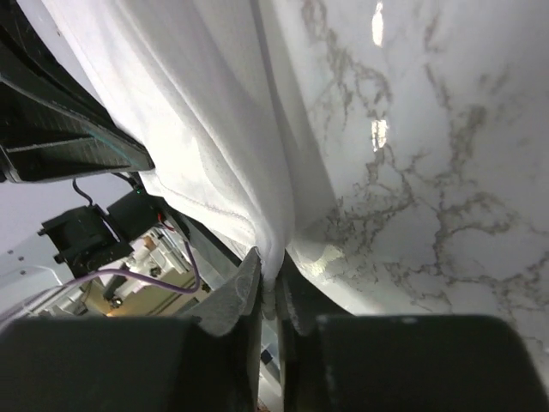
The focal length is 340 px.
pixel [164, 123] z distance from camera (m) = 0.16
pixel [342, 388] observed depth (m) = 0.03
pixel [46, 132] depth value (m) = 0.20
